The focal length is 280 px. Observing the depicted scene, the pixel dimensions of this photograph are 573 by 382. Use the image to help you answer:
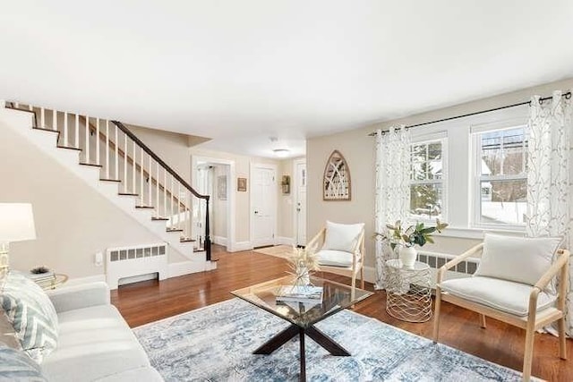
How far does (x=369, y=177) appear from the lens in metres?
3.89

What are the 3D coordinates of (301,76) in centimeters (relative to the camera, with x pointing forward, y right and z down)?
(232, 12, -94)

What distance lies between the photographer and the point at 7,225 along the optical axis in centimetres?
199

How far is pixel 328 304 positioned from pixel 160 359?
1.26 meters

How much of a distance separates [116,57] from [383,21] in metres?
1.83

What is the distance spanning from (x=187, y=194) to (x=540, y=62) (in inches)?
182

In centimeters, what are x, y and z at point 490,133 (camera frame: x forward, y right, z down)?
(292, 211, -59)

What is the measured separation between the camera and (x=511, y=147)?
110 inches

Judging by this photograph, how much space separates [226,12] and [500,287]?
257 cm

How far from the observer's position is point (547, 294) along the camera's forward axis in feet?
6.61

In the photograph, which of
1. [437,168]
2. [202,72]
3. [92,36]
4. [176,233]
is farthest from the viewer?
[176,233]

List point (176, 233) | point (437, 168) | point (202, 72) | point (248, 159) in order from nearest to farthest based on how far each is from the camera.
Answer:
point (202, 72)
point (437, 168)
point (176, 233)
point (248, 159)

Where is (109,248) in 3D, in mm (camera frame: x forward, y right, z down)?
(3668, -2294, 744)

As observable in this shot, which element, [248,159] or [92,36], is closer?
[92,36]

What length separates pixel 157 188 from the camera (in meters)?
4.12

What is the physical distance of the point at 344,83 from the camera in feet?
8.11

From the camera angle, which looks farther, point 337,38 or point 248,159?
point 248,159

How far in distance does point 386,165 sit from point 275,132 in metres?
1.68

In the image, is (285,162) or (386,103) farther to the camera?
(285,162)

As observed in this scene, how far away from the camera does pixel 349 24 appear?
1.64m

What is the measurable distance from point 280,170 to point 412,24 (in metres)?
5.43

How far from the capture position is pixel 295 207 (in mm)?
6660

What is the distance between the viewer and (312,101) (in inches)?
115
